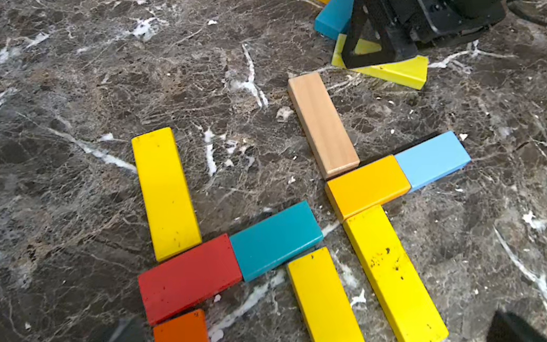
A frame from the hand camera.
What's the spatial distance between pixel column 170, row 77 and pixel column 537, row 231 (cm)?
33.0 centimeters.
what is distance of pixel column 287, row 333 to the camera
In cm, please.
24.4 centimeters.
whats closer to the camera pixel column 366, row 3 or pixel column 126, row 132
Pixel column 366, row 3.
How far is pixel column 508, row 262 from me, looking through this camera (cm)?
26.0 centimeters.
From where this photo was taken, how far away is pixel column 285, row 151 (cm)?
29.4 centimeters.
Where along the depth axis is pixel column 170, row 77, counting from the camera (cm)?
32.0 centimeters.
